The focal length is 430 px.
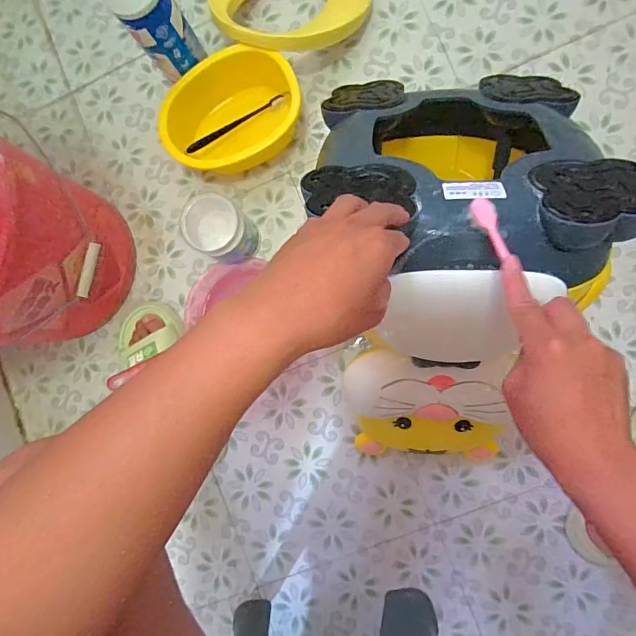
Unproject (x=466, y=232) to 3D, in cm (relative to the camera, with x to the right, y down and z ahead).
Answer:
(12.1, -7.0, 35.4)

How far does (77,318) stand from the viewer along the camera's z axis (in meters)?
0.653

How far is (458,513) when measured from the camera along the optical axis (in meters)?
0.659

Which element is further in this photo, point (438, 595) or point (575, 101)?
point (438, 595)

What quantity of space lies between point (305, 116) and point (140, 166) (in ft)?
0.954

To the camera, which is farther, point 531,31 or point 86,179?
point 86,179

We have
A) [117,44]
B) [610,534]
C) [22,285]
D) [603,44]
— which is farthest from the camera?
[117,44]

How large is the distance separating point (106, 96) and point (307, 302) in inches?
28.72

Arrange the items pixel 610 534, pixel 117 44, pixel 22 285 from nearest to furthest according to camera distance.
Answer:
pixel 610 534 → pixel 22 285 → pixel 117 44

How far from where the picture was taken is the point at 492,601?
653mm

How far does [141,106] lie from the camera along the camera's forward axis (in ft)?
2.397

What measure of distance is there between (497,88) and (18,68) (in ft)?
2.642

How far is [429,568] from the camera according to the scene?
663 mm

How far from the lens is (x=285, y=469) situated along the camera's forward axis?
693 mm

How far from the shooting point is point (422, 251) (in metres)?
0.365

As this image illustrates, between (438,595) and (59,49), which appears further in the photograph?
(59,49)

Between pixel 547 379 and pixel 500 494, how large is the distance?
463 millimetres

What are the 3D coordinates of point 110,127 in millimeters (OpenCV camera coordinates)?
(-355, -326, 739)

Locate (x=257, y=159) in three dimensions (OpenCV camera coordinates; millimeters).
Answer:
(-94, -245, 670)

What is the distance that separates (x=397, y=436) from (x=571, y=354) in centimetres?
38.7

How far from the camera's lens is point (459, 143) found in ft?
2.012

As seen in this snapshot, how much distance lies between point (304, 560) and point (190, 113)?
0.717 meters

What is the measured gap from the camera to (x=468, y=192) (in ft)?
1.199
